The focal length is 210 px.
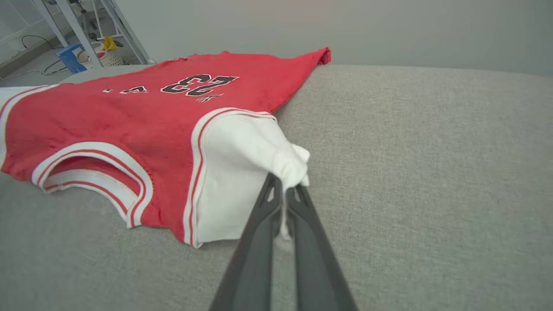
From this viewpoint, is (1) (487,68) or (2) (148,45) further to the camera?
(2) (148,45)

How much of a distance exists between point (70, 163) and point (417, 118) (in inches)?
15.18

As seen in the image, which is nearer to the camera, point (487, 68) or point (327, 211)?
point (327, 211)

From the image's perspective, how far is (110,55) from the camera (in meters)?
1.311

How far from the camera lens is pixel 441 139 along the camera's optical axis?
20.5 centimetres

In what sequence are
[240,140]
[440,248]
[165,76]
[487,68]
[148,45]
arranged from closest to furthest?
[240,140] → [440,248] → [165,76] → [487,68] → [148,45]

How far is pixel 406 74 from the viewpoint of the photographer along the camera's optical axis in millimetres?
292

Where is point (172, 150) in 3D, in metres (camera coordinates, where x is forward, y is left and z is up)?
(0.184, 0.090, 0.003)

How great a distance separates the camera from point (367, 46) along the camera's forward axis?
1.564ft

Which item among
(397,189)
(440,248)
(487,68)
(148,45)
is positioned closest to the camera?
(440,248)

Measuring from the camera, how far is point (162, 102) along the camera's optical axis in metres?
0.223

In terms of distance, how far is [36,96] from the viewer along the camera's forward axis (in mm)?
260

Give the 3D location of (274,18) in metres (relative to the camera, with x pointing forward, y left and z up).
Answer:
(0.507, 0.004, 0.327)

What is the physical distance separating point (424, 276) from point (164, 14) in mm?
806

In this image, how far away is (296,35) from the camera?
20.44 inches

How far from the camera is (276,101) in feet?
0.833

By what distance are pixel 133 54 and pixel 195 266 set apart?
1.904 meters

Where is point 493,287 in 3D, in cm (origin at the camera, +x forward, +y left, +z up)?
(12.9, -14.1, -8.6)

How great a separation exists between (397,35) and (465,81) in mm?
235

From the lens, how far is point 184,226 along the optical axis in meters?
0.167

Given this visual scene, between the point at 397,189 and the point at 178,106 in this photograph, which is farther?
the point at 178,106

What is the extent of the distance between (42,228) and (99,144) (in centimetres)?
11.7
